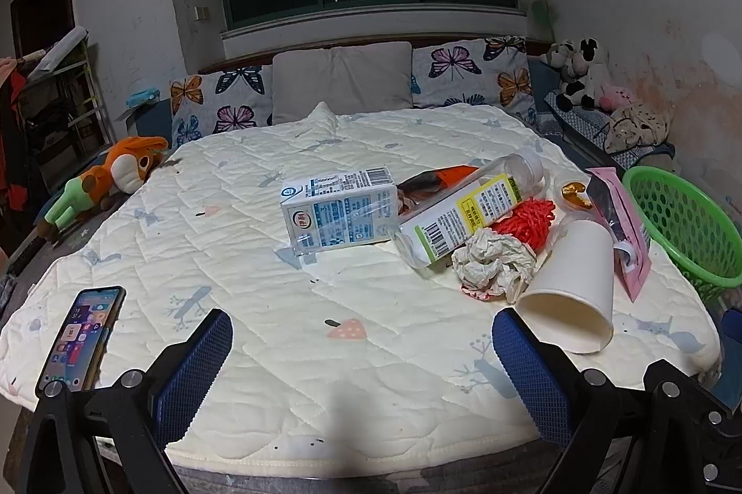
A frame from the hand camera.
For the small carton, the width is 2.8in.
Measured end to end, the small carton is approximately 4.1in.
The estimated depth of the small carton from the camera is 11.5in.
